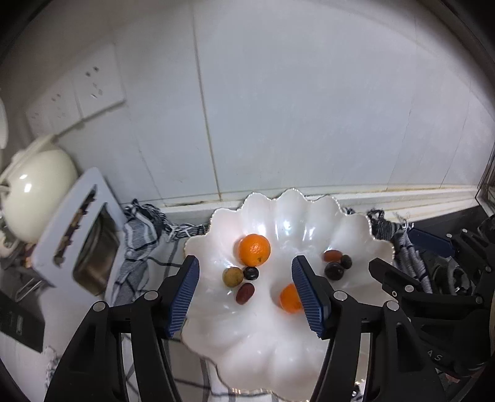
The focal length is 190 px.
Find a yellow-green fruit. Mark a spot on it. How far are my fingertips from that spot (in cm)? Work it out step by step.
Where the fingertips would meet: at (244, 259), depth: about 13.1 cm
Yellow-green fruit: at (233, 277), depth: about 24.0 cm
Forward = object depth - fingertip depth = 24.0 - 13.1 = 10.9 cm
Right of the fingertips: about -1.6 cm
Down from the fingertips: about 5.4 cm
Total distance = sqrt(forward^2 + right^2 + down^2) = sqrt(10.9^2 + (-1.6)^2 + 5.4^2) = 12.3 cm
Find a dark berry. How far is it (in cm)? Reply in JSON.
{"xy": [251, 273], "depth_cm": 25.0}
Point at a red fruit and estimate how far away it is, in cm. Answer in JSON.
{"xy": [245, 293], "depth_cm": 22.9}
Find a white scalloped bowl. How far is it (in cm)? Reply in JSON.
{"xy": [272, 356], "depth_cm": 17.3}
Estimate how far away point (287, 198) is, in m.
0.293
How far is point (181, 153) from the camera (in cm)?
25.7
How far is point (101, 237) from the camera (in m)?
0.244
